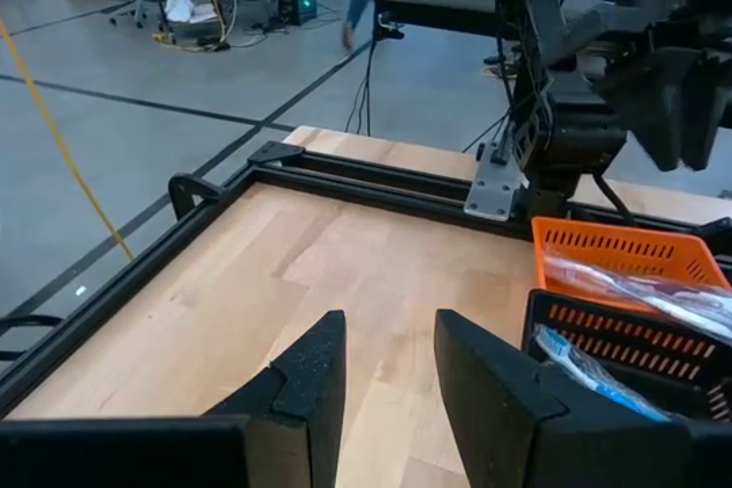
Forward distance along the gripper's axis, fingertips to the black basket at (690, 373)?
7.3 in
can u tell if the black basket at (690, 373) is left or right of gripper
right
